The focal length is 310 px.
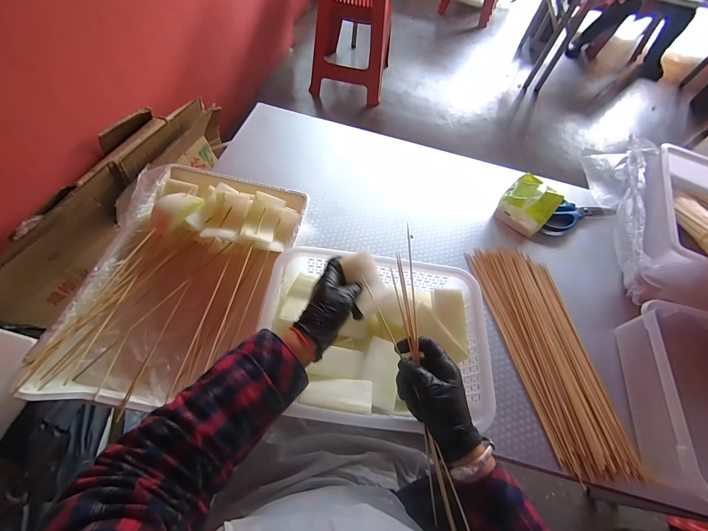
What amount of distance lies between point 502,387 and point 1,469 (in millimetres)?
819

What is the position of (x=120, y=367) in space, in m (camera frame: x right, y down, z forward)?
(-0.320, 0.140, 0.422)

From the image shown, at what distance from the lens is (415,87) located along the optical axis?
173.6cm

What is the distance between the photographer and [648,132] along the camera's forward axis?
1.814 meters

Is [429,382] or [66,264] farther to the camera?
[66,264]

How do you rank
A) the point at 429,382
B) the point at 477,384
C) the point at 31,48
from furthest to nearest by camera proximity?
1. the point at 31,48
2. the point at 477,384
3. the point at 429,382

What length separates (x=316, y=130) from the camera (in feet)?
2.329

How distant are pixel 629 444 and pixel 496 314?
0.245 meters

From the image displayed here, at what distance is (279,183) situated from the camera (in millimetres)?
624

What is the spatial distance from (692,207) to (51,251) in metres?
1.299

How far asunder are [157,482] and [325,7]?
1.748 metres

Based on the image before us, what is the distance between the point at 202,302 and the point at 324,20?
1538 millimetres

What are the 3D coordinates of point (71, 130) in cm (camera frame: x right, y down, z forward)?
(-77.2, -37.0, 84.2)

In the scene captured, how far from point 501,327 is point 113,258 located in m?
0.619

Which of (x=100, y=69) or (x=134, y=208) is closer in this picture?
(x=134, y=208)

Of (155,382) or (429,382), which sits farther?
(155,382)

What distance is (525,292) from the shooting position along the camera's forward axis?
1.789 feet

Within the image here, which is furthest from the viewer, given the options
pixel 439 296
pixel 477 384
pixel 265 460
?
pixel 439 296

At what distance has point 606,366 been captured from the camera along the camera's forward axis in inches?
20.10

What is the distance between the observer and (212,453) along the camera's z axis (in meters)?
0.277

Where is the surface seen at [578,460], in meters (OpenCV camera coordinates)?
(0.315, 0.272, 0.430)

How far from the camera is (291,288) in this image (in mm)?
475

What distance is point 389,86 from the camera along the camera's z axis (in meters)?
1.723
